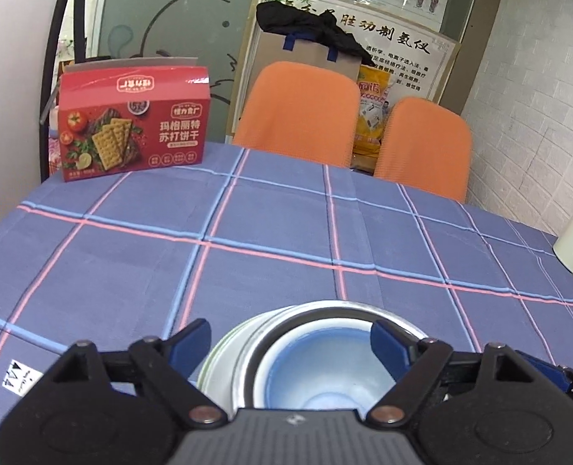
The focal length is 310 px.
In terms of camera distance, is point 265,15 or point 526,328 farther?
point 265,15

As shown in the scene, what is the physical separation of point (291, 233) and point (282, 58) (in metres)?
0.979

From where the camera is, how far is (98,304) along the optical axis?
0.765 feet

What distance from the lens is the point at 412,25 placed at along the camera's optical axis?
1.088m

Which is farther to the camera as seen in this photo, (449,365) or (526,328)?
(526,328)

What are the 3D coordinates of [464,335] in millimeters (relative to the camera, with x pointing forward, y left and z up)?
(293, -200, -114)

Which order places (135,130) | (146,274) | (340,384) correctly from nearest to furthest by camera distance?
(340,384) → (146,274) → (135,130)

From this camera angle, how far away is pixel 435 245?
17.07 inches

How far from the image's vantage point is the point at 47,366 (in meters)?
0.170

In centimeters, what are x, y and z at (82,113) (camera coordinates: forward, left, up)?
(32.7, 27.5, 16.3)

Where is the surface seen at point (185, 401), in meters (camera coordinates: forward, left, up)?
(0.062, 0.024, -0.039)

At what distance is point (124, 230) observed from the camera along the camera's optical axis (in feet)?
1.042

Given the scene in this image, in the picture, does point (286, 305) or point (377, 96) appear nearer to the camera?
point (286, 305)

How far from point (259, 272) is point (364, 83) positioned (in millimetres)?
1193

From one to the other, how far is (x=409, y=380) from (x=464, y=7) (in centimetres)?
162.9

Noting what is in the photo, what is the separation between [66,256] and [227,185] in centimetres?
24.7

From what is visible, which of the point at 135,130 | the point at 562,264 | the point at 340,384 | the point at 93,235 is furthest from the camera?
the point at 562,264

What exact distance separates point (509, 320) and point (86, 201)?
582 mm

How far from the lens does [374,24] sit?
44.03 inches

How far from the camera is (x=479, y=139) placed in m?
1.130

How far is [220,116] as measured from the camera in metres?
1.458

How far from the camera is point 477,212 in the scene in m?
0.594

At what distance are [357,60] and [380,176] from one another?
517 mm
